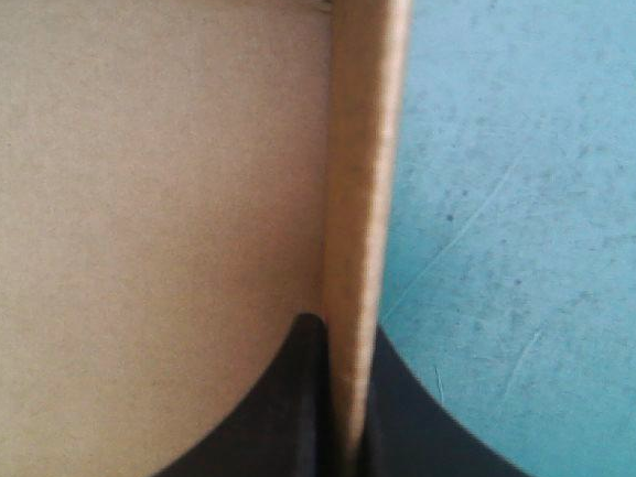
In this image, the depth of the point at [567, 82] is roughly 0.174 meters.
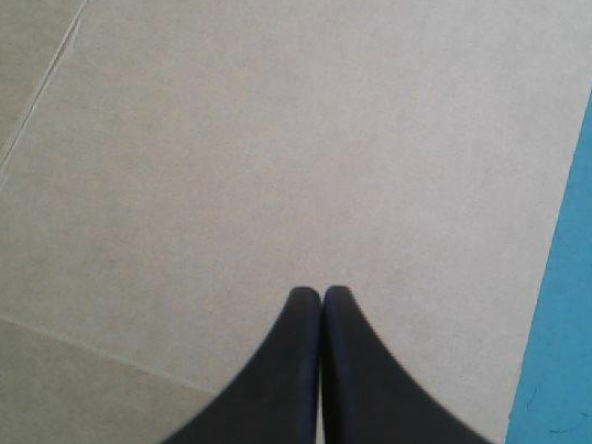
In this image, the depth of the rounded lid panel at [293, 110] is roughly 0.297 meters.
